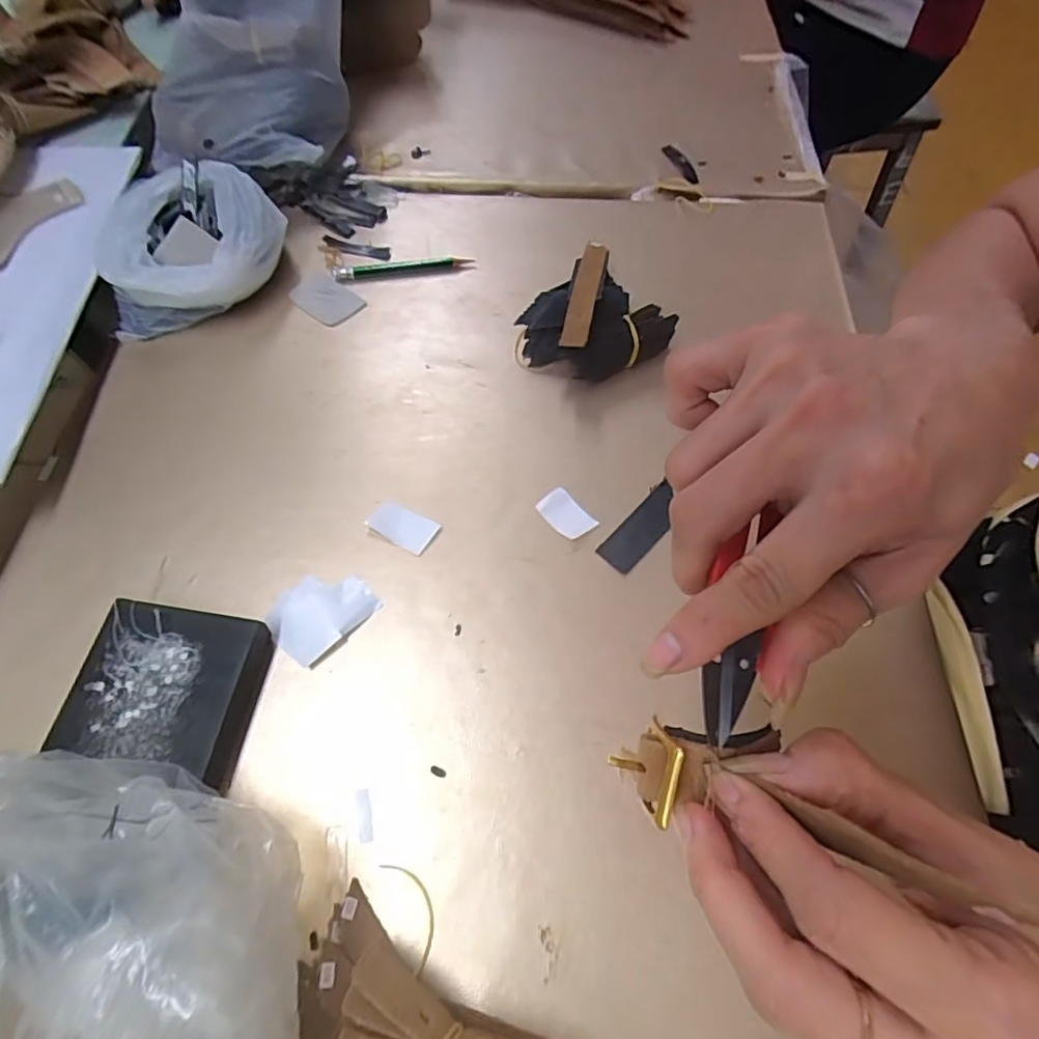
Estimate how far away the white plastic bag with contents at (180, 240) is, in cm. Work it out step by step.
Opposite edges: (95, 250), (282, 250)
Real span: about 13.5 cm
Span in the image = 282 - 95 = 187 px
Focal length: about 590 px
Distance = focal length * real span / span in the image = 590 * 13.5 / 187 = 42.6 cm
